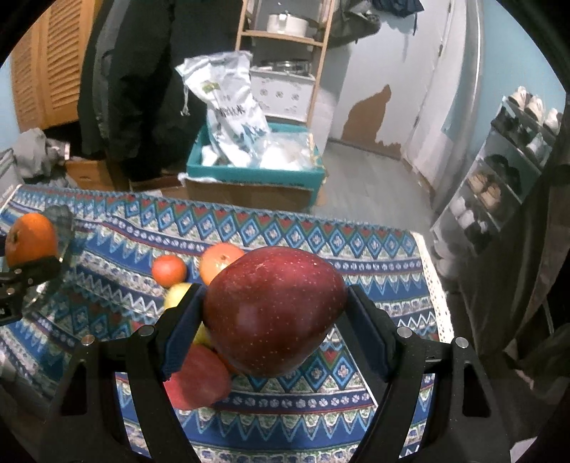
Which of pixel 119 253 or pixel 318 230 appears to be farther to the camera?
pixel 318 230

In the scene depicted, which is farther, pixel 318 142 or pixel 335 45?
pixel 318 142

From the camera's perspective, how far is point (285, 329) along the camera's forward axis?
0.077 meters

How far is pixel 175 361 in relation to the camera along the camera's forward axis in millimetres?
64

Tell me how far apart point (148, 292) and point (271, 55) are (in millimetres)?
1002

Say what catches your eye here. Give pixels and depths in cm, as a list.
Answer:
- dark red apple [275, 310]: 7.9 cm

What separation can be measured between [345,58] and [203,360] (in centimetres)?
116.0

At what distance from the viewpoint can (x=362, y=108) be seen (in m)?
1.344

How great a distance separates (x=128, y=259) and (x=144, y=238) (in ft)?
0.149

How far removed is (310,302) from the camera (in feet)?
0.272

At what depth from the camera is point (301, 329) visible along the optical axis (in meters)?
0.079

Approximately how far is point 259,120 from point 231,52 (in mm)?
235

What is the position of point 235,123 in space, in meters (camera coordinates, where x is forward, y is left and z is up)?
(0.516, 0.103, 0.276)

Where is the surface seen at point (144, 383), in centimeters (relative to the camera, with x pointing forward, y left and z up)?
(4.4, 3.9, -4.5)

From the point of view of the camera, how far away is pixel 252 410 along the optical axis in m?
0.183

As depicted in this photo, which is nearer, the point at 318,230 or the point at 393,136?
the point at 318,230

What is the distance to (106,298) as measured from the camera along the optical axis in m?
0.226

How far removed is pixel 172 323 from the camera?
0.244ft
